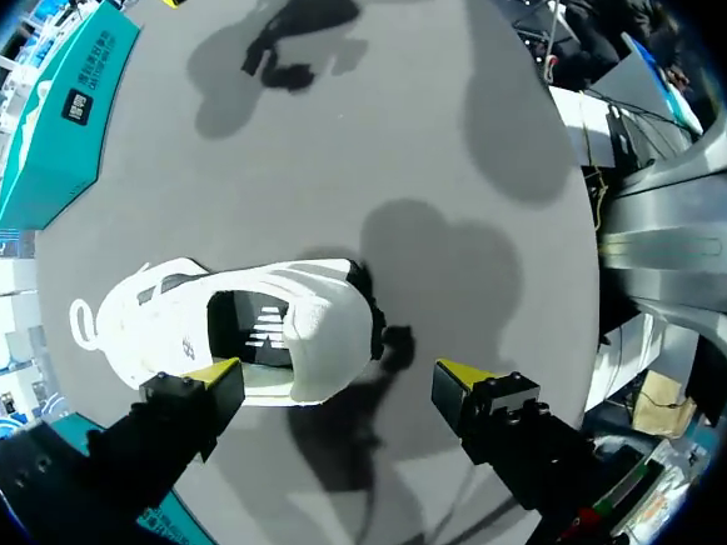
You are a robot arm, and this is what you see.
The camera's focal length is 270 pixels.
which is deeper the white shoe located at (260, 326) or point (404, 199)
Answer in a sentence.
My answer is point (404, 199).
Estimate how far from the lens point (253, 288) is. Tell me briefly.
12.8 centimetres from the camera.
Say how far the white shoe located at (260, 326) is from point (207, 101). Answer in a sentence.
My estimate is 24.8 centimetres.
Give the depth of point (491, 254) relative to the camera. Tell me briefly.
Depth: 21.0 centimetres.
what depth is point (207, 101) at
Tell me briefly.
Roughly 20.8 centimetres from the viewpoint.
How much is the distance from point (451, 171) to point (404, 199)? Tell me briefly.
Approximately 4.9 centimetres.
